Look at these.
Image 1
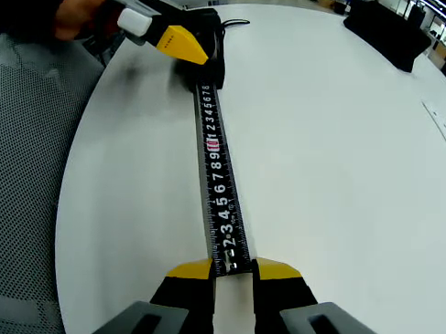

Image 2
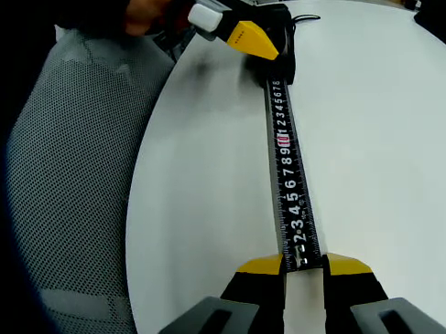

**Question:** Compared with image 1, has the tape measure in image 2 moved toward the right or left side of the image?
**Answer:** right

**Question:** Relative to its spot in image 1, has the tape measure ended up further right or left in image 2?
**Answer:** right

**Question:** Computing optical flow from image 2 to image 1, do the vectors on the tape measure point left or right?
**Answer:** left

